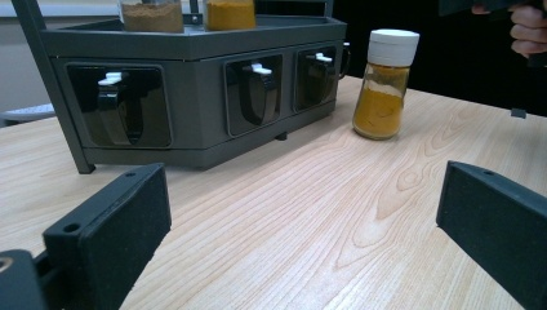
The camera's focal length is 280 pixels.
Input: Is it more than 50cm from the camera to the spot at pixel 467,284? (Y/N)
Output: N
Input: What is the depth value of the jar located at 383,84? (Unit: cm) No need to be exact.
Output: The camera is 36cm from the jar located at 383,84.
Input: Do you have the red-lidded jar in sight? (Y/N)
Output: N
